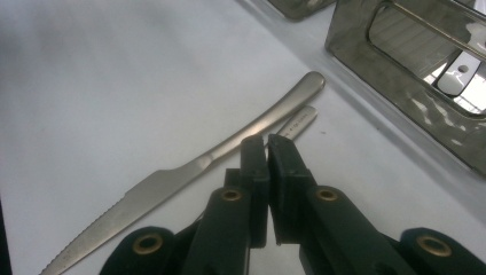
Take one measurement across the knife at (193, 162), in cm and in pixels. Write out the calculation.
Real size ≈ 21.5 cm
Edge pixels: (50, 262), (320, 75)
Apparent size = √((320 − 50)² + (262 − 75)²) = 328 px
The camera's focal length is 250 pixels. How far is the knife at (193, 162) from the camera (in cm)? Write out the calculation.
Depth = focal length × real size ÷ apparent size = 250 × 21.5 ÷ 328 = 16.4 cm
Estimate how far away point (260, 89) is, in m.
0.195
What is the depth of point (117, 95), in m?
0.200
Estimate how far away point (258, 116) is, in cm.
18.3
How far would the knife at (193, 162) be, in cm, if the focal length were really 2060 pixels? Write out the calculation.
Depth = focal length × real size ÷ apparent size = 2060 × 21.5 ÷ 328 = 135.0 cm
